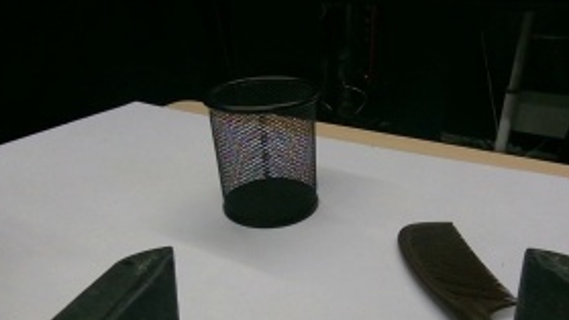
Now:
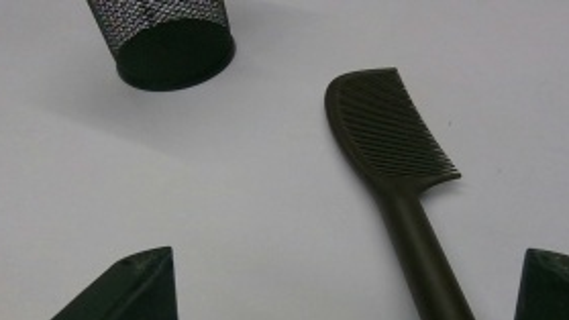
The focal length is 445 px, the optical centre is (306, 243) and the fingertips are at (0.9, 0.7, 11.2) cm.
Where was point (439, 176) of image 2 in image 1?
[503, 302]
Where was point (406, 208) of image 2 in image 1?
out of view
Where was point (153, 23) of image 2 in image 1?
[264, 178]
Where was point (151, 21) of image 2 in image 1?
[263, 176]
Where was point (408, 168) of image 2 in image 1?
[477, 294]
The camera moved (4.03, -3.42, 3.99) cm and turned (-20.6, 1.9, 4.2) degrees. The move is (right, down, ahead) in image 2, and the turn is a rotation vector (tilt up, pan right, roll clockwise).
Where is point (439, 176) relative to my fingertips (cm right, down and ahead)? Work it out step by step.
Match in image 1: (503, 302)
Lens distortion: small
Corrected for the turn = (503, 302) rotated by (20.6, -1.9, -4.2) degrees = (488, 126)
Parallax in y = 126 - 176 = -50 px
Pixels from centre = 126 - 243 = -117 px
Depth = (focal length * move down - pixels from centre * move ahead) / parallax = (445 * (-3.42) - (-117) * 3.99) / (-50) = (-1521.9 - (-466.83)) / (-50) = -1055.07 / (-50) = 21.1 cm
Right of the camera = (x - centre x) * depth / focal length = (439 - 306) * 21.1 / 445 = 6.3 cm
Down from the camera = (y - centre y) * depth / focal length = (176 - 243) * 21.1 / 445 = -3.2 cm
From the fingertips = (right, down, depth) - fingertips = (6.3, -3.2, 21.1) - (0.9, 0.7, 11.2) = (5.4, -3.9, 9.9) cm
Between the fingers? no
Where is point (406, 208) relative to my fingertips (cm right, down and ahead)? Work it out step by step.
Match in image 1: out of view, so can't triangulate
Depth: about 19.6 cm
Right of the camera = (x - centre x) * depth / focal length = (406 - 306) * 19.6 / 445 = 4.4 cm
Down from the camera = (y - centre y) * depth / focal length = (208 - 243) * 19.6 / 445 = -1.5 cm
From the fingertips = (right, down, depth) - fingertips = (4.4, -1.5, 19.6) - (0.9, 0.7, 11.2) = (3.5, -2.2, 8.4) cm
Between the fingers? no
